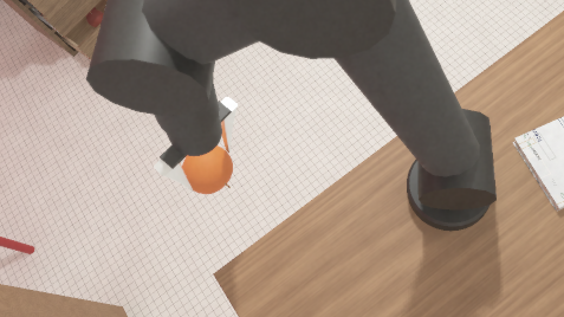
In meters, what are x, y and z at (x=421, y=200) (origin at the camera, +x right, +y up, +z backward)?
(0.176, -0.052, -0.623)

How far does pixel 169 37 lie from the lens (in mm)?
376

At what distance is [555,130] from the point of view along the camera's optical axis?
71.6 centimetres

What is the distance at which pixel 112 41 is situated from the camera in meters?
0.381

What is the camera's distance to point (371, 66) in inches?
14.57

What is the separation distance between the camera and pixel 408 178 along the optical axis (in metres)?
0.728

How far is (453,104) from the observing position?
1.544ft

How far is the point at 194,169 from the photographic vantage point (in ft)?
2.322

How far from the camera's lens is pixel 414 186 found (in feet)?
2.360

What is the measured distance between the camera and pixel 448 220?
691 millimetres
